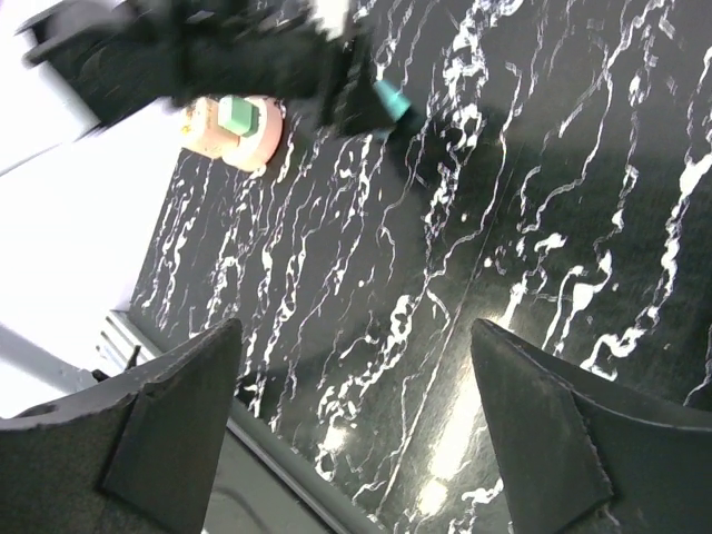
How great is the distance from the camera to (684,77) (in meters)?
0.31

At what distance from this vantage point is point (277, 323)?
52.2cm

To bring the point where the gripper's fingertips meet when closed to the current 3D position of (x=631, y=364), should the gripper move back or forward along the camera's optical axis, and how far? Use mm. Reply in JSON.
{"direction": "forward", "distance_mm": 148}

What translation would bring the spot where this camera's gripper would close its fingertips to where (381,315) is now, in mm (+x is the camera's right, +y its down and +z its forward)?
(22, 24, 283)

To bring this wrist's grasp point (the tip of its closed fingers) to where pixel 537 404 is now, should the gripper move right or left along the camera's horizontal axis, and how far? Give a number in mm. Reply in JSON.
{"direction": "right", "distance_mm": 39}

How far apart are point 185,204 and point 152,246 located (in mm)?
107

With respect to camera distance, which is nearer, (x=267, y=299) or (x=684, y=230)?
(x=684, y=230)

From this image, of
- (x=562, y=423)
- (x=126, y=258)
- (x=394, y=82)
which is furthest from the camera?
(x=126, y=258)

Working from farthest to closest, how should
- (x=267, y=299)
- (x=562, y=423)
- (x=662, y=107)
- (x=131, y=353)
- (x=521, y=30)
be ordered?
(x=131, y=353) → (x=267, y=299) → (x=521, y=30) → (x=662, y=107) → (x=562, y=423)

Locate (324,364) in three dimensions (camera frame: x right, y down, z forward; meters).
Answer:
(-0.039, 0.099, 0.465)

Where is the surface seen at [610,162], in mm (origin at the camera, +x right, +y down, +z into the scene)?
(190, -83, 328)

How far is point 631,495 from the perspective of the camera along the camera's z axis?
6.1 cm

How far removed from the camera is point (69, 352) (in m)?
0.79

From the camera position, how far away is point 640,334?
0.30m

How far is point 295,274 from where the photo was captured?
51.7 centimetres

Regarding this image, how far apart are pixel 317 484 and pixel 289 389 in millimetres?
103

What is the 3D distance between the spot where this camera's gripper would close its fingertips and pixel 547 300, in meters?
0.24

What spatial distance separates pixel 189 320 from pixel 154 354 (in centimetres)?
10.4

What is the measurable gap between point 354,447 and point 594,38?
0.42 metres

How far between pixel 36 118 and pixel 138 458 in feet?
0.92

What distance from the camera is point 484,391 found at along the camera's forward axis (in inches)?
5.17

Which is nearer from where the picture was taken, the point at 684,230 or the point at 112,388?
the point at 112,388

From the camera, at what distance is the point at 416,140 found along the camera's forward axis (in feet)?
1.45

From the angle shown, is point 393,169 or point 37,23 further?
point 393,169

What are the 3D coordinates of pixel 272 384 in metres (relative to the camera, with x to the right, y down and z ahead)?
(-0.103, 0.132, 0.509)

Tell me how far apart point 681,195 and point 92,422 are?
1.172 ft

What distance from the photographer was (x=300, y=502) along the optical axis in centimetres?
45.3
